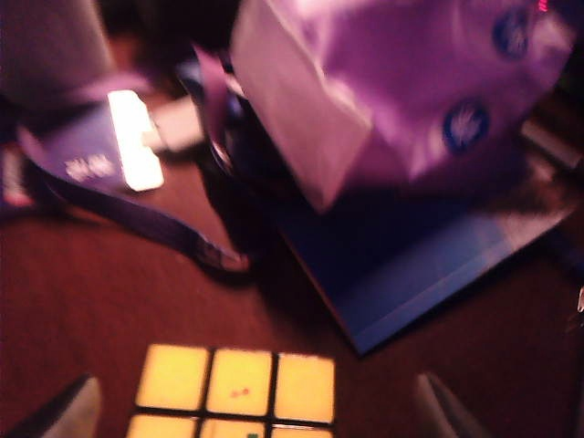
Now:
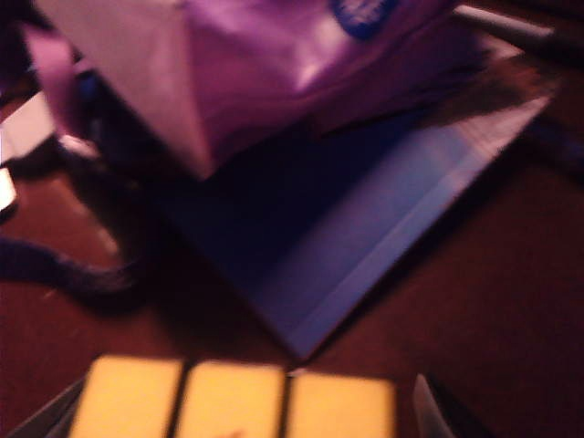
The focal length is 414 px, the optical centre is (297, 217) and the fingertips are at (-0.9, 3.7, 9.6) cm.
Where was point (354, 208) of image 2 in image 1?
[415, 259]
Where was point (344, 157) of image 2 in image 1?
[414, 219]
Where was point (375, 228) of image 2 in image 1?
[427, 277]
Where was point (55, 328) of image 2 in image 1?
[184, 286]
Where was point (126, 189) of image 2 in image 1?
[250, 197]
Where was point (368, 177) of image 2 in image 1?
[428, 239]
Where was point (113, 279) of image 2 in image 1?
[236, 262]
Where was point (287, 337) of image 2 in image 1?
[353, 338]
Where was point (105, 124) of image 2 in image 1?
[239, 138]
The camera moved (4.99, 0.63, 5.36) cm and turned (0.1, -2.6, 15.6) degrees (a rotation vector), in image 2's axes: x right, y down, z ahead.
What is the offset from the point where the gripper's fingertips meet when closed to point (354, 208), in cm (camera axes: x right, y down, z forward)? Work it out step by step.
In image 1: (415, 259)
Lens distortion: small
Corrected for the turn = (415, 259) rotated by (-0.1, 2.6, -15.6) degrees = (443, 224)
Shift in x = 443 - 354 = 89 px
Pixels from centre = 443 - 297 = 146 px
Depth = (focal length * move right - pixels from centre * move ahead) / shift = (414 * 4.99 - 146 * 5.36) / 89 = (2065.86 - 782.56) / 89 = 1283.3 / 89 = 14.4 cm
Right of the camera = (x - centre x) * depth / focal length = (354 - 297) * 14.4 / 414 = 2.0 cm
Down from the camera = (y - centre y) * depth / focal length = (208 - 217) * 14.4 / 414 = -0.3 cm
From the fingertips = (right, down, depth) - fingertips = (2.0, -0.3, 14.4) - (-0.9, 3.7, 9.6) = (2.9, -4.0, 4.8) cm
Between the fingers? no
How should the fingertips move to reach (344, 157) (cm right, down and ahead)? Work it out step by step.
In image 1: (414, 219)
Lens distortion: small
Corrected for the turn = (414, 219) rotated by (-0.1, 2.6, -15.6) degrees = (431, 185)
Shift in x = 431 - 344 = 87 px
Pixels from centre = 431 - 297 = 134 px
Depth = (focal length * move right - pixels from centre * move ahead) / shift = (414 * 4.99 - 134 * 5.36) / 87 = (2065.86 - 718.24) / 87 = 1347.62 / 87 = 15.5 cm
Right of the camera = (x - centre x) * depth / focal length = (344 - 297) * 15.5 / 414 = 1.8 cm
Down from the camera = (y - centre y) * depth / focal length = (157 - 217) * 15.5 / 414 = -2.2 cm
From the fingertips = (right, down, depth) - fingertips = (1.8, -2.2, 15.5) - (-0.9, 3.7, 9.6) = (2.7, -5.9, 5.9) cm
Between the fingers? no
